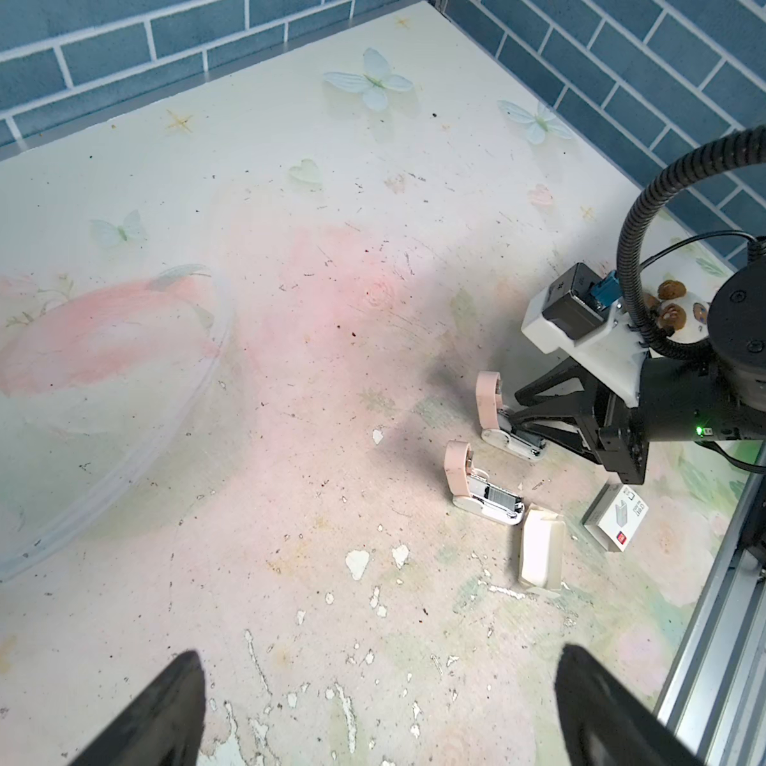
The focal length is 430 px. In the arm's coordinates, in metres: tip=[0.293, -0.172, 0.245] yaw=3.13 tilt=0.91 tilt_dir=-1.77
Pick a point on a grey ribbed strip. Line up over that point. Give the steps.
Grey ribbed strip: pixel (502, 496)
Where the gripper would land: (296, 641)
Offset right in the image ≈ 0.165 m
Offset up in the image ≈ 0.100 m
Image right, in the arm's axes = (cos(yaw), sin(yaw)) = (cos(3.13), sin(3.13)) = (-1.000, 0.012)
Image up, in the arm's axes = (-sin(yaw), cos(yaw)) = (-0.012, -1.000)
Move = offset right × image right + offset up × image up = 0.165 × (-1.000, 0.012) + 0.100 × (-0.012, -1.000) = (-0.166, -0.098) m
Target = tip + move = (0.293, -0.172) + (-0.166, -0.098) = (0.127, -0.270) m
Length of the move = √((-0.166)² + (-0.098)²) = 0.193 m
Lined up to begin with (within 0.02 m)? 0.193 ≥ 0.02, so no
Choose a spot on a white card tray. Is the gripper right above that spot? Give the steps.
White card tray: pixel (542, 554)
Where the gripper would land: (296, 641)
Offset right in the image ≈ 0.203 m
Offset up in the image ≈ 0.059 m
Image right, in the arm's axes = (cos(yaw), sin(yaw)) = (cos(3.13), sin(3.13)) = (-1.000, 0.012)
Image up, in the arm's axes = (-sin(yaw), cos(yaw)) = (-0.012, -1.000)
Move = offset right × image right + offset up × image up = 0.203 × (-1.000, 0.012) + 0.059 × (-0.012, -1.000) = (-0.204, -0.057) m
Target = tip + move = (0.293, -0.172) + (-0.204, -0.057) = (0.089, -0.229) m
Length of the move = √((-0.204)² + (-0.057)²) = 0.212 m
Lined up (within 0.02 m)? 0.212 ≥ 0.02, so no
